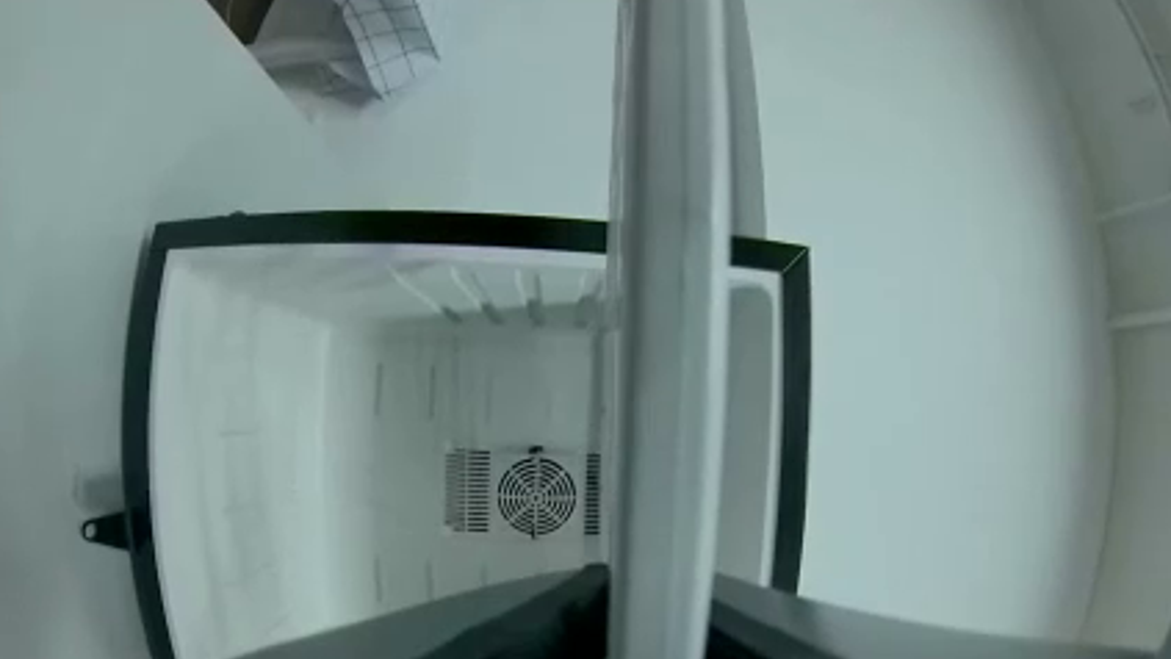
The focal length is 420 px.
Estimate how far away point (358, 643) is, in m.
0.064
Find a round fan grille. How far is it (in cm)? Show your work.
Location: (535, 491)
Edges: (499, 495), (574, 495)
Apparent size = 574 − 499 = 75 px
Physical size ≈ 8.0 cm
Depth = focal length × physical size ÷ apparent size = 420 × 8.0 ÷ 75 = 44.8 cm
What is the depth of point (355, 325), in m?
0.422
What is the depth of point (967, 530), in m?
0.904
